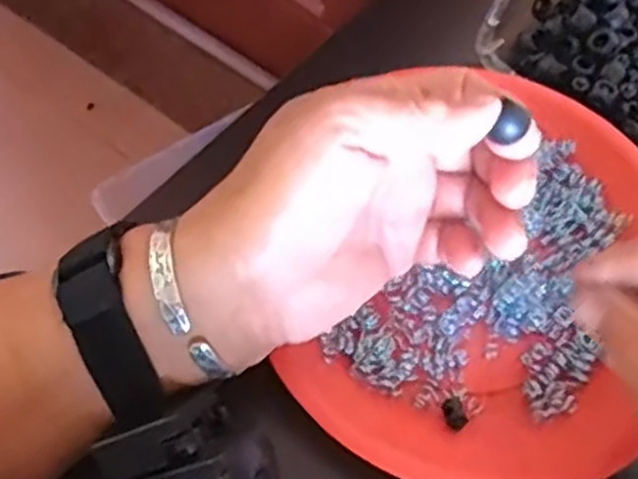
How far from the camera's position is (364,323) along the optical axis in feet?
1.096

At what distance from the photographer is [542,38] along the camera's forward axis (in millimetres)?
398

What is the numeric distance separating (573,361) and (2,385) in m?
0.233

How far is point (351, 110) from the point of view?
9.43 inches

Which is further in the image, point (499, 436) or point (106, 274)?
point (499, 436)

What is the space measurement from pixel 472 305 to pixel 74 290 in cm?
17.8

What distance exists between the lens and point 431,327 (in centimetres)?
33.7

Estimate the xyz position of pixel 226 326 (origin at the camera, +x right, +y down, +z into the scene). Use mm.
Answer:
(-30, 28, 248)

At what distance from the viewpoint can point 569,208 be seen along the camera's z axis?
0.366m

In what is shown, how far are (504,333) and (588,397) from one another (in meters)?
0.043

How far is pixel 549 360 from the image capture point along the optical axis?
337mm

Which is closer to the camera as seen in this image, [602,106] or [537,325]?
[537,325]

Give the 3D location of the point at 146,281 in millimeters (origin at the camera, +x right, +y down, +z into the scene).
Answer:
(-56, 13, 243)

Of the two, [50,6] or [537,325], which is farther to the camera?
[50,6]

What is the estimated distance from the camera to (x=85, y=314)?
24.3cm

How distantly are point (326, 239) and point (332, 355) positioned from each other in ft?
0.288

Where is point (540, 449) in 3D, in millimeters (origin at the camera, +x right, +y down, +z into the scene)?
(90, 85, 313)

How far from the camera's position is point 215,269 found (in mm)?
239

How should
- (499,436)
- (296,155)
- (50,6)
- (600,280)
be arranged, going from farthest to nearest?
(50,6) > (499,436) > (600,280) > (296,155)

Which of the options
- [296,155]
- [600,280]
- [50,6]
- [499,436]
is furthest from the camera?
[50,6]

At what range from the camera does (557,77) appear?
0.392 m

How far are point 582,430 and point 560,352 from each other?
0.036m

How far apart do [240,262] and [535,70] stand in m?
0.227
